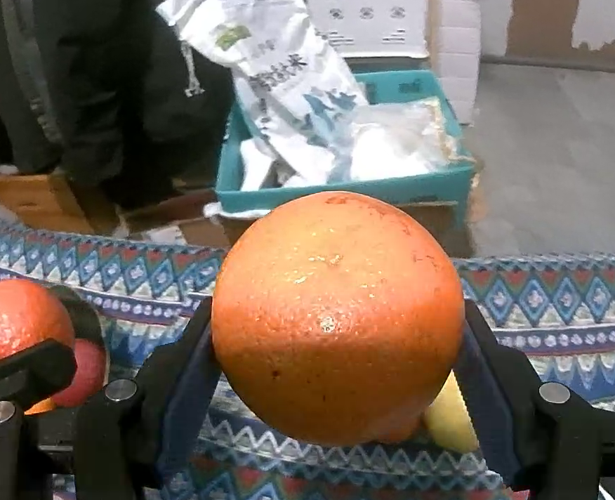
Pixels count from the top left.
Operator: Quick one: how much further out is pixel x=517, y=334 than pixel x=316, y=403?
Robot: 27.6 cm
Operator: How far from pixel x=156, y=318 is pixel x=470, y=28?
Robot: 100.8 cm
Operator: how far apart pixel x=393, y=490 and pixel x=37, y=259
Robot: 49.5 cm
Operator: What's the as-the-crow-flies distance from pixel x=316, y=403 to pixel x=177, y=273?
Robot: 39.7 cm
Operator: Could you check if pixel x=37, y=259 is closer to the camera than 90 cm?
Robot: Yep
Operator: Please report how much more distance separates the camera from pixel x=470, y=28 than from pixel x=177, y=273.
Robot: 50.0 cm
Operator: Pixel x=156, y=318: how much farther than pixel x=393, y=490?
Robot: 12.9 cm
